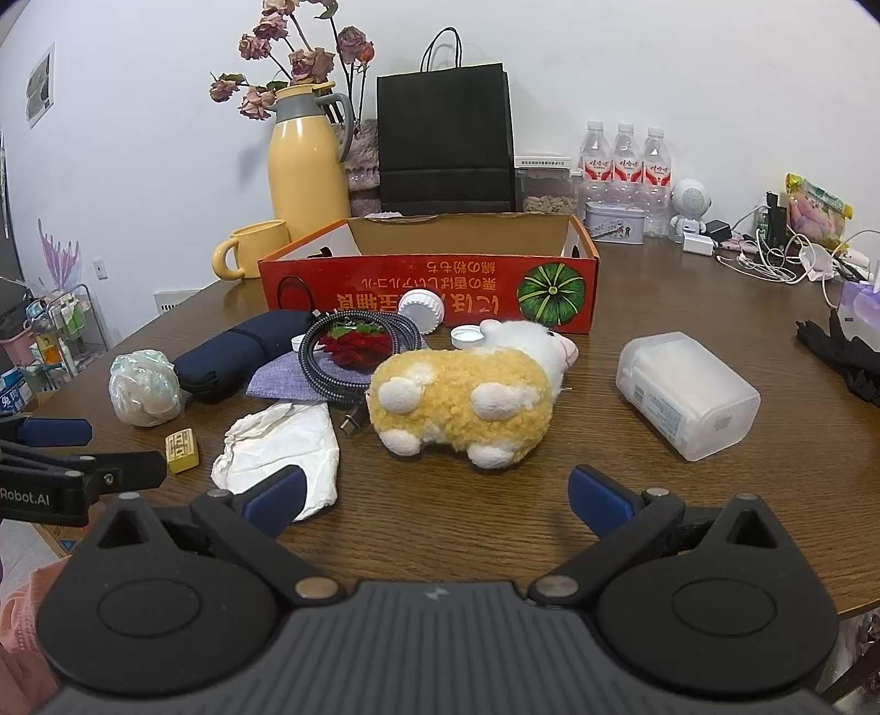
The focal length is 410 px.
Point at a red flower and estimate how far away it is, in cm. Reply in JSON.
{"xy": [352, 351], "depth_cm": 29.3}
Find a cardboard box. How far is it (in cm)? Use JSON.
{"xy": [505, 267], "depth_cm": 33.3}
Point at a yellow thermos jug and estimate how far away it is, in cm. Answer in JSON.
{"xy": [307, 172], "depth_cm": 60.0}
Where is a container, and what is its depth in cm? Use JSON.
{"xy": [701, 406], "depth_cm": 19.1}
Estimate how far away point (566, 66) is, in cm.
62.0
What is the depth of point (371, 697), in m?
0.035
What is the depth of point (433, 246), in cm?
57.0
